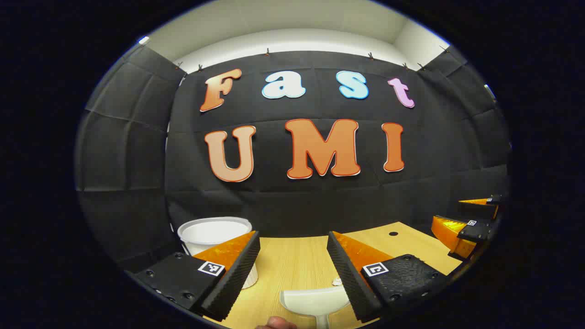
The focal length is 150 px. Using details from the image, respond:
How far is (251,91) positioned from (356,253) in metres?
0.882

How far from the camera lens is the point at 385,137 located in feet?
2.164

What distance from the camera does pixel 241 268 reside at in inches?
2.84

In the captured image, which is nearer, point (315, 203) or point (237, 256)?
point (237, 256)

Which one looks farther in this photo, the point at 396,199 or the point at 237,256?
the point at 396,199

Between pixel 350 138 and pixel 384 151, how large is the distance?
0.709 feet

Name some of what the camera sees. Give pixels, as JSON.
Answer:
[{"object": "tabletop", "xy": [297, 260]}]

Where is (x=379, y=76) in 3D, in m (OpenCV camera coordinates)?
(0.609, -0.703, 0.710)

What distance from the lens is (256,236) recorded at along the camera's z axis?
126 millimetres

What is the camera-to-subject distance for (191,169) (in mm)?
632

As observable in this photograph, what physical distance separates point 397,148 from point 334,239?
77.7 cm

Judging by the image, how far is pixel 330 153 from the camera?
24.62 inches

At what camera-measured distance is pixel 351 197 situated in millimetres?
626

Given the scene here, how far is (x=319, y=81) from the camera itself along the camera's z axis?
0.706m

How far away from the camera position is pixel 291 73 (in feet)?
2.357

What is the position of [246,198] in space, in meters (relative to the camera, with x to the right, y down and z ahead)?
(-0.207, 0.176, 0.625)

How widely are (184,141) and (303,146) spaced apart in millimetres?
665
